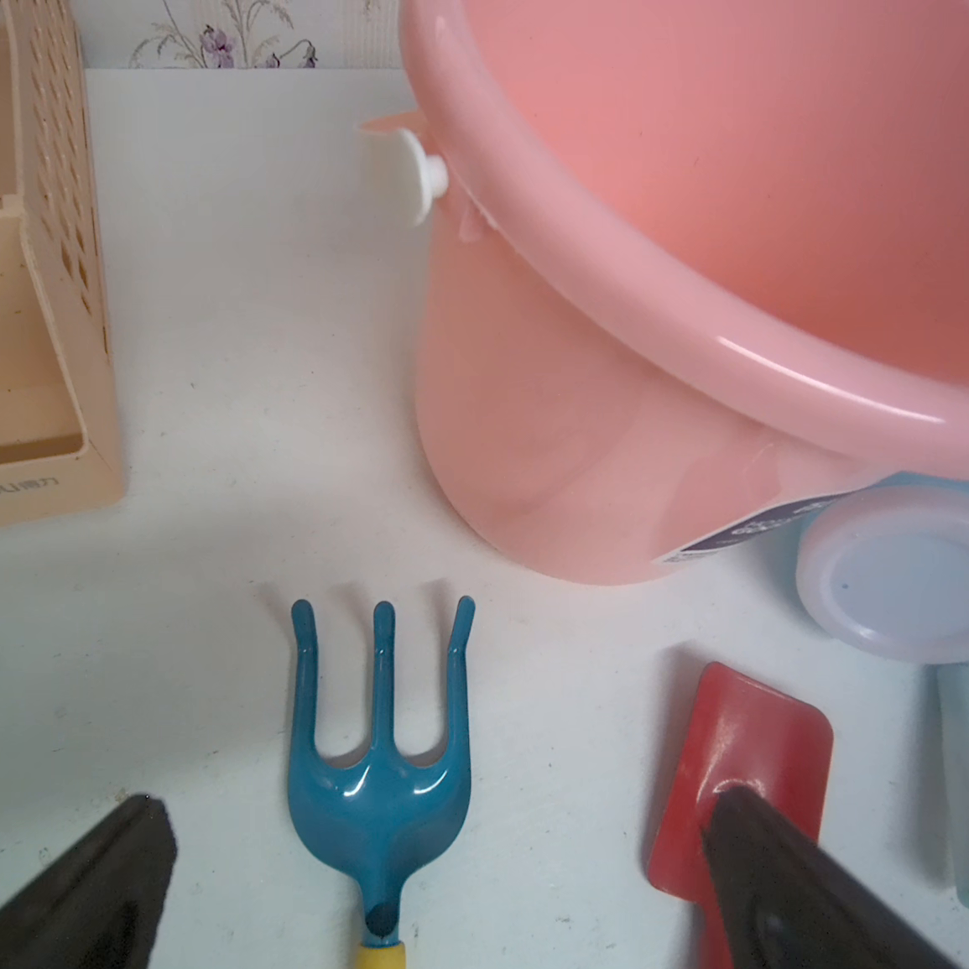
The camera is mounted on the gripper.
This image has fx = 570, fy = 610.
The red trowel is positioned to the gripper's right.
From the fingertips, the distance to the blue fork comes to 5.4 inches.
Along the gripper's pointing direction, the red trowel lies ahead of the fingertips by 4.4 inches.
